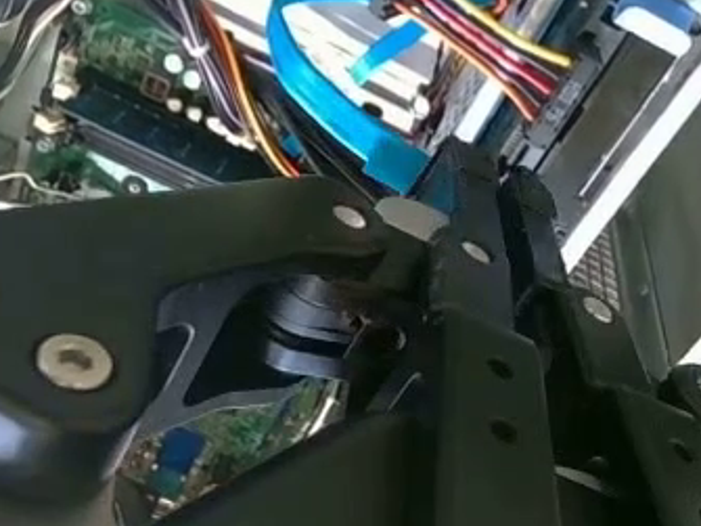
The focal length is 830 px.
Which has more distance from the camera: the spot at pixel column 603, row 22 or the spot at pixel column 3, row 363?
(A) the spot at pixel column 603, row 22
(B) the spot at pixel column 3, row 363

A

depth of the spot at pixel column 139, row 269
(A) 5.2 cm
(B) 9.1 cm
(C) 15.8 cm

B

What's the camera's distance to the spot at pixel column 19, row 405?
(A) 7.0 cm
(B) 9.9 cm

A

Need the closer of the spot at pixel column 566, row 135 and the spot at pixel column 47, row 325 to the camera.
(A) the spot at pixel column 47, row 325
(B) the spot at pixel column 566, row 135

A

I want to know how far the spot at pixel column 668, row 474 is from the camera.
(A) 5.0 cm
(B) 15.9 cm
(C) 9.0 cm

C

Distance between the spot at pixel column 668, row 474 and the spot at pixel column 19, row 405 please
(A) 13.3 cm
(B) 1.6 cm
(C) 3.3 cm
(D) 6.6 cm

D

